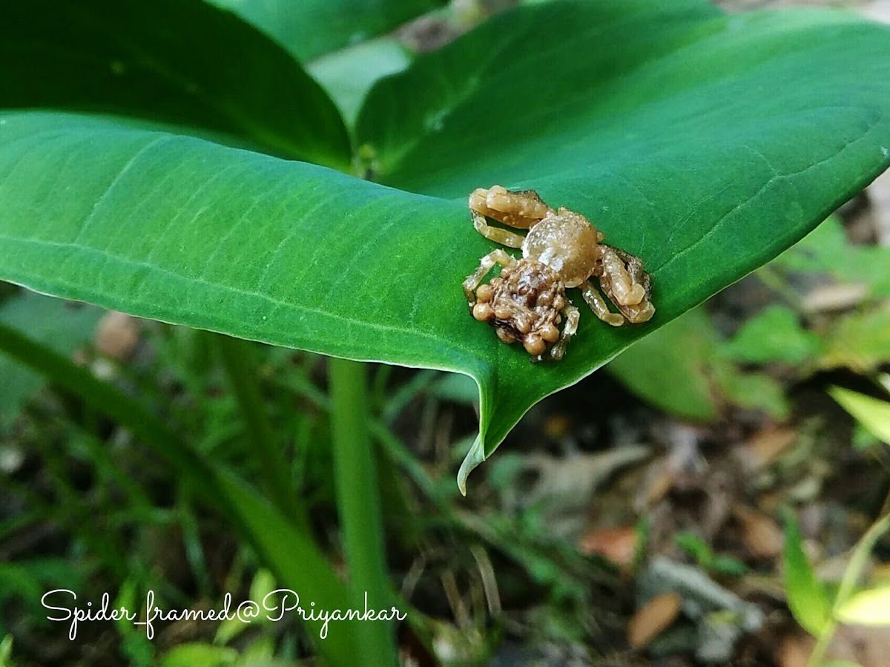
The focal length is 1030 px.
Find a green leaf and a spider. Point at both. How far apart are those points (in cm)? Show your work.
Green leaf: pixel (693, 372), depth: about 23.0 cm
Spider: pixel (549, 272), depth: about 9.7 cm
Offset in the image plane: about 4.8 cm
Depth offset = 23.0 - 9.7 = 13.3 cm
Total distance = sqrt(offset in the image plane^2 + depth offset^2) = sqrt(4.8^2 + 13.3^2) = 14.1 cm
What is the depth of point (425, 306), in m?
0.091
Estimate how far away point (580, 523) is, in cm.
21.8
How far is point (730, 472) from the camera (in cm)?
22.4
